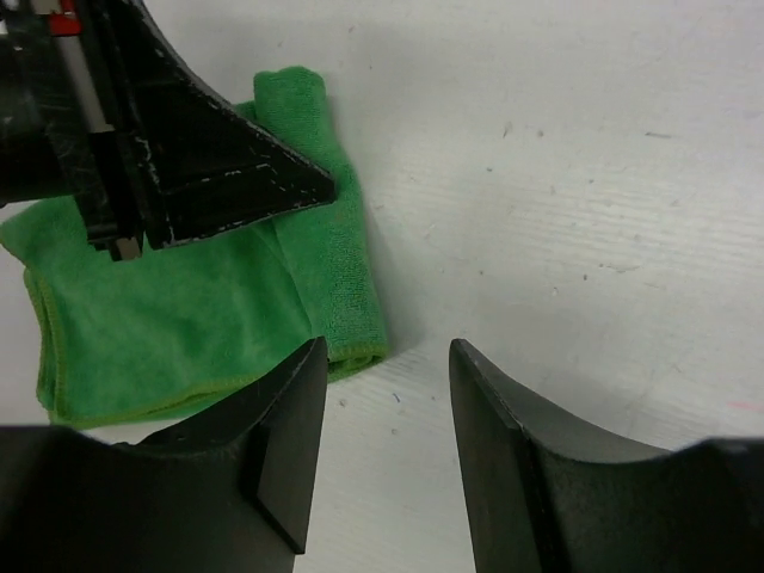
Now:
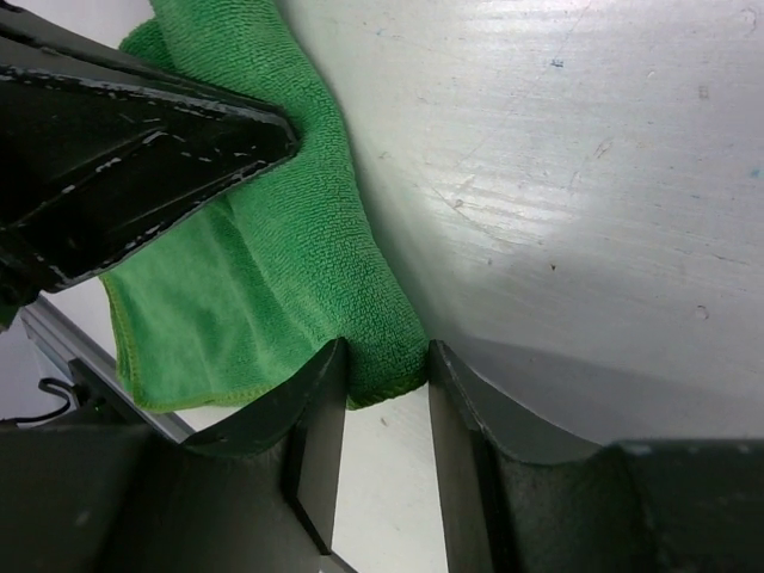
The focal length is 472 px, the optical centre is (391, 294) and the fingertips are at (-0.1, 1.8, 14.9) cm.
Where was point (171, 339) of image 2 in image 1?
[117, 354]
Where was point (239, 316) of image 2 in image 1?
[228, 321]
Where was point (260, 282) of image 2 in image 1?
[265, 290]
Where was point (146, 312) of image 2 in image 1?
[89, 330]
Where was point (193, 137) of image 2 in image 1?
[282, 173]
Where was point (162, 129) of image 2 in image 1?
[268, 163]
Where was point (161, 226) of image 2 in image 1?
[243, 222]
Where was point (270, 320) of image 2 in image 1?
[267, 319]
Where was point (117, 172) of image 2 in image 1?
[233, 180]
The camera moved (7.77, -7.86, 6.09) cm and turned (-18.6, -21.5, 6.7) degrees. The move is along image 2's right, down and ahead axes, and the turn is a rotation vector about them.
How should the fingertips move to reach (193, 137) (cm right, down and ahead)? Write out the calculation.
Match in image 1: (282, 173)
Lens distortion: small
Without the rotation = (282, 173) rotated by (18.6, 21.5, -6.7) degrees = (435, -3)
Parallax in x = 435 - 193 = 242 px
Pixels from centre = 435 - 391 = 44 px
Depth = (focal length * move right - pixels from centre * move ahead) / parallax = (472 * 7.77 - 44 * 6.09) / 242 = (3667.44 - 267.96) / 242 = 3399.48 / 242 = 14.0 cm
Right of the camera = (x - centre x) * depth / focal length = (193 - 391) * 14.0 / 472 = -5.9 cm
Down from the camera = (y - centre y) * depth / focal length = (137 - 294) * 14.0 / 472 = -4.7 cm
Offset = (right, down, depth) - fingertips = (-5.9, -4.7, 14.0) - (-0.1, 1.8, 14.9) = (-5.8, -6.5, -0.9) cm
Between the fingers? no
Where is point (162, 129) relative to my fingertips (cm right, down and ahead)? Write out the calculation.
Match in image 1: (268, 163)
Lens distortion: small
Without the rotation = (268, 163) rotated by (18.6, 21.5, -6.7) degrees = (418, -11)
Parallax in x = 418 - 162 = 256 px
Pixels from centre = 418 - 391 = 27 px
Depth = (focal length * move right - pixels from centre * move ahead) / parallax = (472 * 7.77 - 27 * 6.09) / 256 = (3667.44 - 164.43) / 256 = 3503.01 / 256 = 13.7 cm
Right of the camera = (x - centre x) * depth / focal length = (162 - 391) * 13.7 / 472 = -6.6 cm
Down from the camera = (y - centre y) * depth / focal length = (129 - 294) * 13.7 / 472 = -4.8 cm
Offset = (right, down, depth) - fingertips = (-6.6, -4.8, 13.7) - (-0.1, 1.8, 14.9) = (-6.5, -6.6, -1.2) cm
Between the fingers? no
